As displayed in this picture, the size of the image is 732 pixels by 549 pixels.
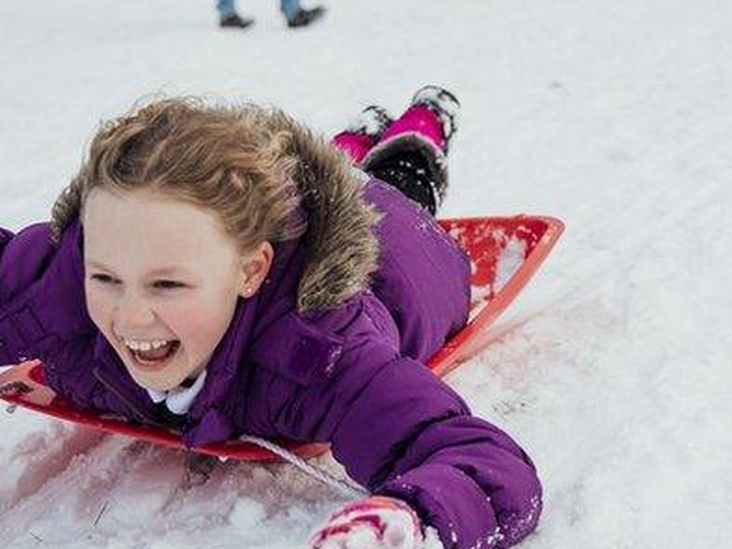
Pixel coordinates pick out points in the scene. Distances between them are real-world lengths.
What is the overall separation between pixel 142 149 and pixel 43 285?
0.36m

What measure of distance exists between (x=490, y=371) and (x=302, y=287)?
0.73 m

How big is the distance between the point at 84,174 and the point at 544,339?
3.79 feet

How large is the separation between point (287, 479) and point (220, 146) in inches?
25.2

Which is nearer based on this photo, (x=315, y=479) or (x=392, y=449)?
(x=392, y=449)

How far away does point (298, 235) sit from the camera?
178 centimetres

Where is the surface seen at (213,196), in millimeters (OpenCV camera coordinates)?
(-217, -116, 1612)

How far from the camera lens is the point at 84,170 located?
1726 mm

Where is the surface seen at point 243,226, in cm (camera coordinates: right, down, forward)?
(-18, -7, 167)

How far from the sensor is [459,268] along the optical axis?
2358 mm

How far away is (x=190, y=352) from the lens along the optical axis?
67.0 inches

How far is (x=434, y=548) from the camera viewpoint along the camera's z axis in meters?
1.45

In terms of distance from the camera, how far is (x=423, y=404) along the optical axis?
1612 millimetres

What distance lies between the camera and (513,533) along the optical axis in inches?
62.2

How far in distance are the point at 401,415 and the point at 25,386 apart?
0.87 m

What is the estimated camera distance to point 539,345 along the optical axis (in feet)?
7.95

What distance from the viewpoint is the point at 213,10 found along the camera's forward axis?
7.90m

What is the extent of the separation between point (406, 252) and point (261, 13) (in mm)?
6025

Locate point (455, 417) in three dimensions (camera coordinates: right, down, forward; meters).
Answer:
(0.14, 0.22, 1.60)
